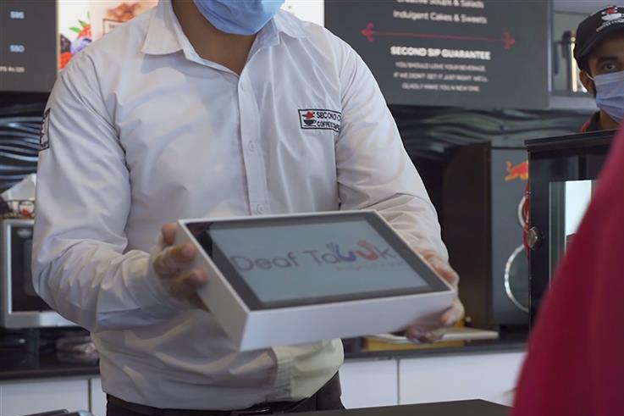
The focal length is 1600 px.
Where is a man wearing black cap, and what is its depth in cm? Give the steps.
Location: (614, 61)
Edges: (605, 129), (621, 7)
Apparent size = √((621 - 605)² + (129 - 7)²) = 123 px
Real size ≈ 26.0 cm
Depth = focal length × real size / apparent size = 1600 × 26.0 / 123 = 338.2 cm
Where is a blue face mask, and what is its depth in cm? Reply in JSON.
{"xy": [621, 90], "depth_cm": 333.5}
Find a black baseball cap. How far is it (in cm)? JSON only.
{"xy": [608, 28], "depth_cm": 337.2}
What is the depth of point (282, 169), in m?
2.499
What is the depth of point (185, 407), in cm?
247.9
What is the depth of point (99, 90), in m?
2.458
